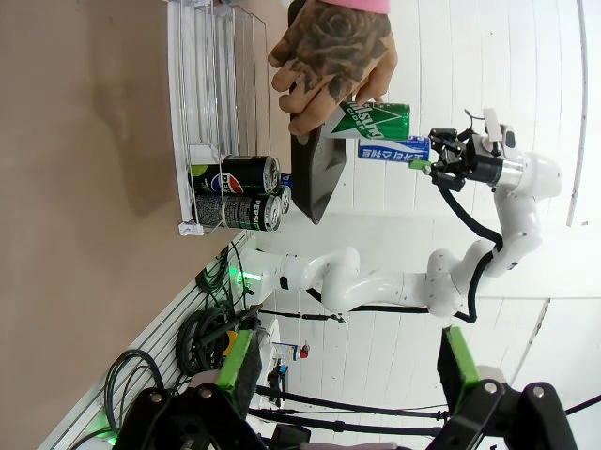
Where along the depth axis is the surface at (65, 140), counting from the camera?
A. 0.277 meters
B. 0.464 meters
A.
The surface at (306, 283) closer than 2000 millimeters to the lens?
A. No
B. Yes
B.
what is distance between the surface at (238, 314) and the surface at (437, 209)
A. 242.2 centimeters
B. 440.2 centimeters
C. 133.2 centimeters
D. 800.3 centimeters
C.
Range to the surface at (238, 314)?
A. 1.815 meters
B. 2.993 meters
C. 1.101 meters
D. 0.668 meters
C.
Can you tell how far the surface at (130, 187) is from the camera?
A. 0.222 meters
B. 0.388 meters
B.
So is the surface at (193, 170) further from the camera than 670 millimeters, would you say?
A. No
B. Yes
A.
